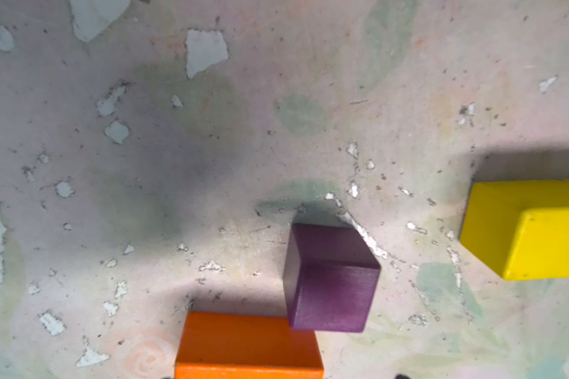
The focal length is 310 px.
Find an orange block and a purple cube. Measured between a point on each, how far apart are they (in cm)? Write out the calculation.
Orange block: at (247, 363), depth ≈ 12.3 cm
Purple cube: at (330, 272), depth ≈ 10.8 cm
Difference in the image plane ≈ 4.8 cm
Depth difference = 12.3 − 10.8 = 1.5 cm
Straight-line distance = √(difference in the image plane² + depth difference²) = √(4.8² + 1.5²) = 5.0 cm
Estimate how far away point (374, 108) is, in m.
0.115
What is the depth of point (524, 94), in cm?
11.8
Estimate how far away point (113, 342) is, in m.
0.145
